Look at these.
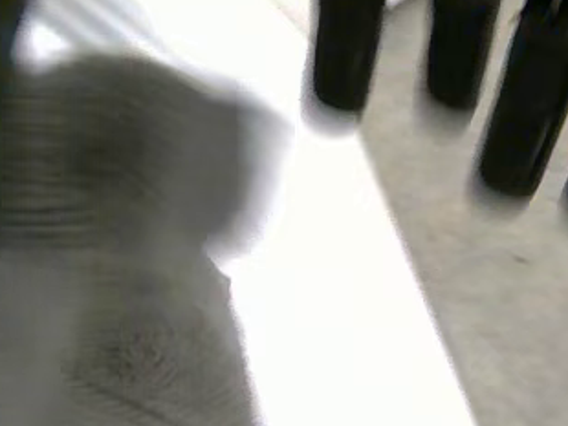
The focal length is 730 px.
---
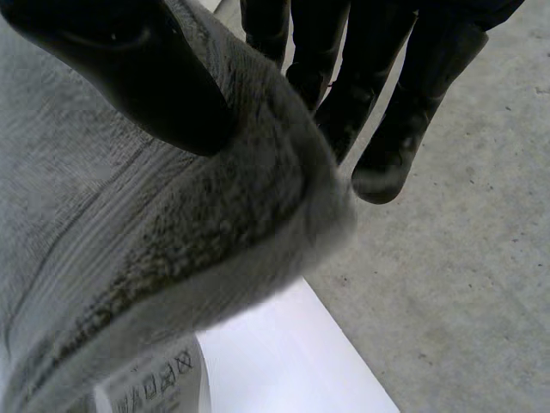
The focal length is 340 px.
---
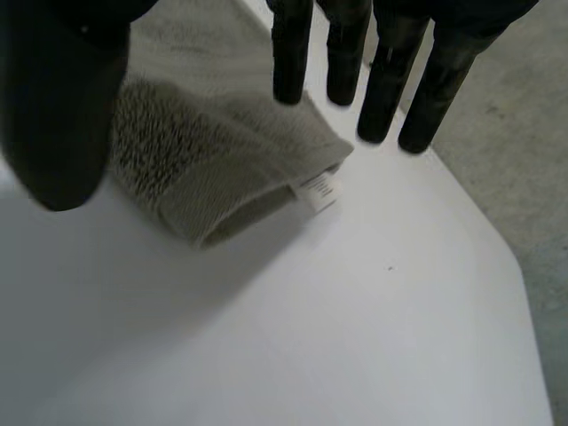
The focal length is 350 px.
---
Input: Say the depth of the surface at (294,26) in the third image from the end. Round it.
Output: approximately 0.83 m
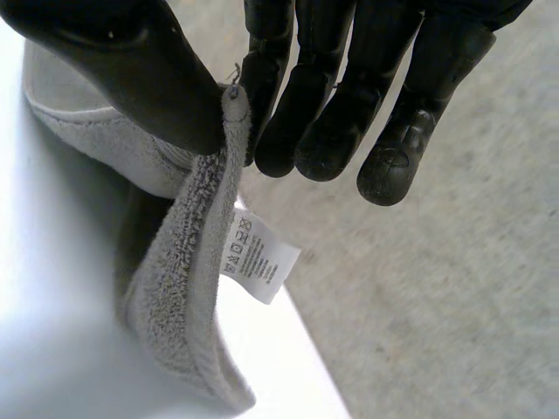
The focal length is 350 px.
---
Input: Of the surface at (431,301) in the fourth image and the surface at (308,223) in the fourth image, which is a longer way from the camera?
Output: the surface at (308,223) in the fourth image
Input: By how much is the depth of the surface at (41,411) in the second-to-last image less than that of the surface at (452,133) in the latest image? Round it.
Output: 0.48 m
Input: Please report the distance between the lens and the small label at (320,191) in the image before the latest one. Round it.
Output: approximately 0.25 m
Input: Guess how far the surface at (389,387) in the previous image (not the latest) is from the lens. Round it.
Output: approximately 0.19 m
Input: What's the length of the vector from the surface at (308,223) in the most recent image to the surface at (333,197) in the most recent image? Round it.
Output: approximately 0.07 m
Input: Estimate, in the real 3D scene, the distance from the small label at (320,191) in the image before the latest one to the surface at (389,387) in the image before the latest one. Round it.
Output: approximately 0.13 m
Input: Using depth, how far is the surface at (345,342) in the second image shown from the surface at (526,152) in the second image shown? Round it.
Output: approximately 0.49 m
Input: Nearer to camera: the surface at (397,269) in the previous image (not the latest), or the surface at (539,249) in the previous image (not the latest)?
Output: the surface at (397,269) in the previous image (not the latest)
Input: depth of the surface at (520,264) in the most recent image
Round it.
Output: approximately 0.52 m
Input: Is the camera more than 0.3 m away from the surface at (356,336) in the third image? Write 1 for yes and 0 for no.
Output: 0
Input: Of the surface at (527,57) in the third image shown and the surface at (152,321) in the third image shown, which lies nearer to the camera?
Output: the surface at (152,321) in the third image shown
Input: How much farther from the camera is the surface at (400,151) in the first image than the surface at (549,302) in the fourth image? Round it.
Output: 0.29 m
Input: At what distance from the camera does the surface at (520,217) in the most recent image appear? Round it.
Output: approximately 0.53 m
